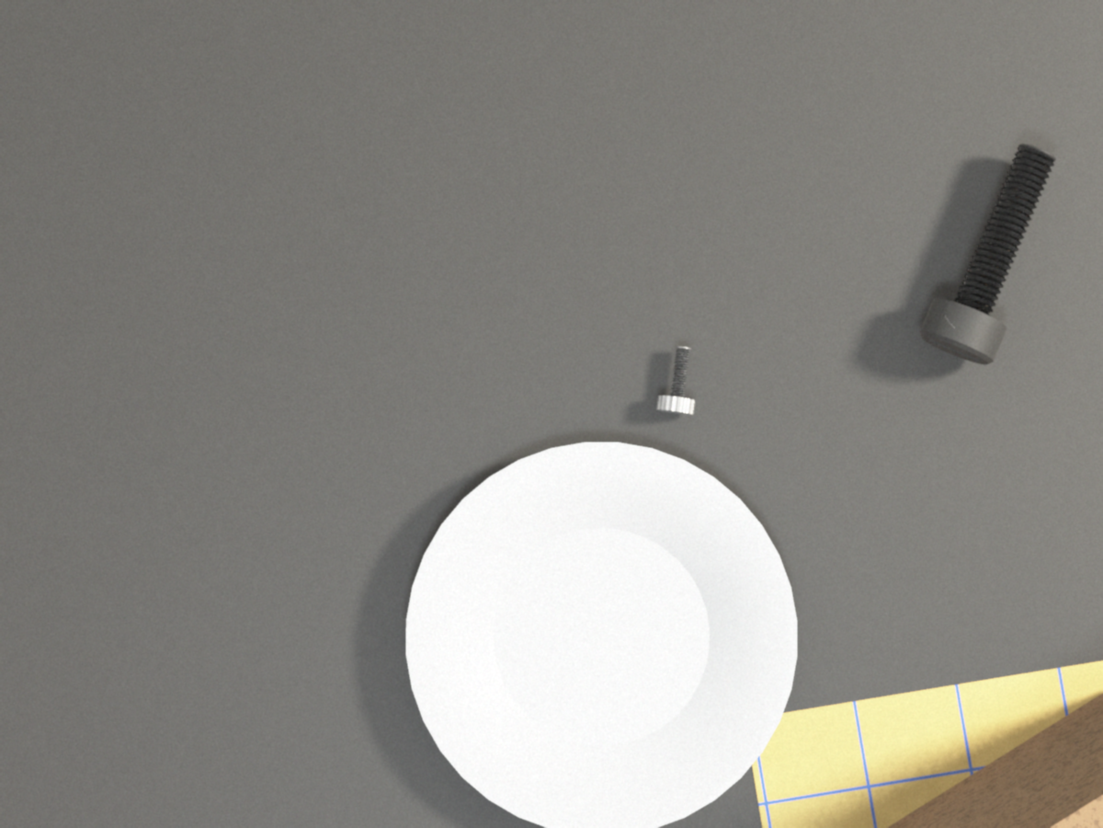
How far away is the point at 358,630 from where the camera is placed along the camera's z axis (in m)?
0.948

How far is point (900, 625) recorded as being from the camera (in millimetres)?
946

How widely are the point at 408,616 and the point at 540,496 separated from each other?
69 mm

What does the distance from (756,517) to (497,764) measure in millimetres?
138

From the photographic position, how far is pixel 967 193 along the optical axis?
955 mm

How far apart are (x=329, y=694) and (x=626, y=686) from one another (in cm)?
11.6

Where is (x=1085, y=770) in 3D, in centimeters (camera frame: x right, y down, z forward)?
(18.1, 12.0, 82.3)

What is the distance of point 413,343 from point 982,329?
8.66 inches

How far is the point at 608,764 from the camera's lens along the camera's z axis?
0.936 meters

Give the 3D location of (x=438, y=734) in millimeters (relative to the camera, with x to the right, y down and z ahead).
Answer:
(-43, 122, 929)

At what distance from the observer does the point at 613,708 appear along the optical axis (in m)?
0.941

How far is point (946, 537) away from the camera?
3.108ft

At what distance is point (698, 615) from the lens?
37.10 inches

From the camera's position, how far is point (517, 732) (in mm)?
937
